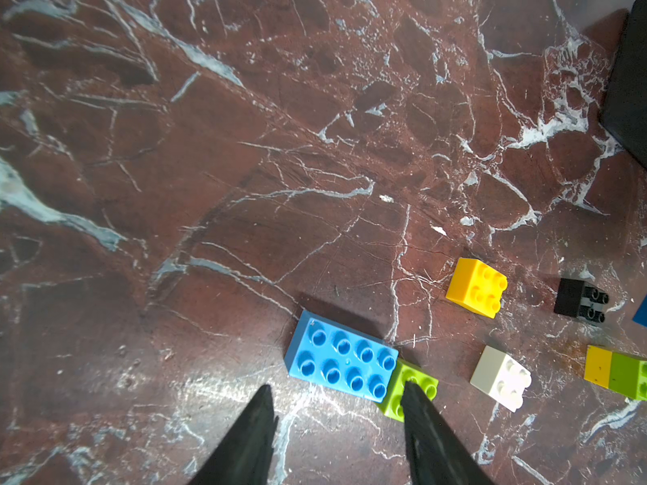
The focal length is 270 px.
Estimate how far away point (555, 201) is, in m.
0.250
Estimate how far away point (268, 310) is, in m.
0.164
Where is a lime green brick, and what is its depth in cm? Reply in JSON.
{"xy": [636, 374], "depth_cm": 23.3}
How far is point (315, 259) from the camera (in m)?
0.174
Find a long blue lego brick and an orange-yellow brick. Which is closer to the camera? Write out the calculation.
Long blue lego brick: pixel (340, 359), depth ≈ 15.9 cm
Orange-yellow brick: pixel (477, 285), depth ≈ 19.4 cm
Comparison: 15.9 < 19.4
Closer to the camera: long blue lego brick
